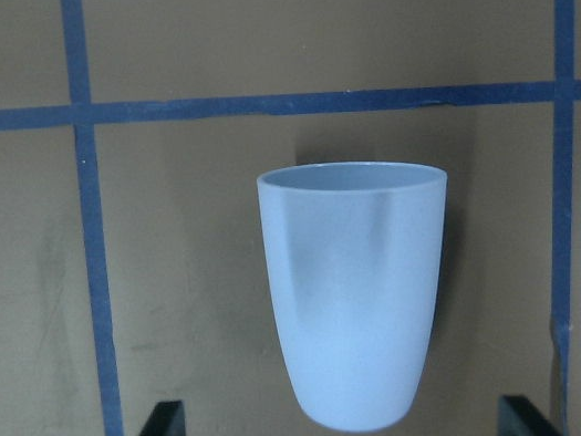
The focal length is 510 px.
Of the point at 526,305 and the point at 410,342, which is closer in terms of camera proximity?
the point at 410,342

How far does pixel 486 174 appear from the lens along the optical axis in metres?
0.255

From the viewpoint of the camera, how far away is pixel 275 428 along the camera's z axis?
271 millimetres

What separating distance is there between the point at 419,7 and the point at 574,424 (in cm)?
23.3

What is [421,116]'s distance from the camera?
9.89 inches

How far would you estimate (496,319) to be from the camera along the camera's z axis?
26.5 cm

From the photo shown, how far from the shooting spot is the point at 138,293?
261mm

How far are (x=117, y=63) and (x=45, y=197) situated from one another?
0.074m

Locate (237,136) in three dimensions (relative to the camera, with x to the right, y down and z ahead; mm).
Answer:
(-26, -40, 252)

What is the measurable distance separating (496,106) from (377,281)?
12.1 cm

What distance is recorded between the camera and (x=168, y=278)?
26.0 centimetres

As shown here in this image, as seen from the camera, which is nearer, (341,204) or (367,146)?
(341,204)

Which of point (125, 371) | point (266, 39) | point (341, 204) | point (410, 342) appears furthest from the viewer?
point (125, 371)

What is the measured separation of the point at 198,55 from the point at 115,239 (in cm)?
9.9

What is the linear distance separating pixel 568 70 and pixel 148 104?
204 millimetres

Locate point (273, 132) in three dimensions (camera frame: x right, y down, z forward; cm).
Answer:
(-0.8, -4.2, 25.1)

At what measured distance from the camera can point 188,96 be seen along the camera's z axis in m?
0.249

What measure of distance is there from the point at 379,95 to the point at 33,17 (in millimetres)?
167

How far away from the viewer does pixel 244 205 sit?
10.08 inches

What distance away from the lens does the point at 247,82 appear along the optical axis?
0.816 ft

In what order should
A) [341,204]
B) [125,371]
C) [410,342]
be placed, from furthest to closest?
[125,371]
[410,342]
[341,204]

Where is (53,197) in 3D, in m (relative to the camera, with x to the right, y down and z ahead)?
(-0.116, -0.010, 0.254)

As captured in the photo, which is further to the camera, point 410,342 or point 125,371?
point 125,371
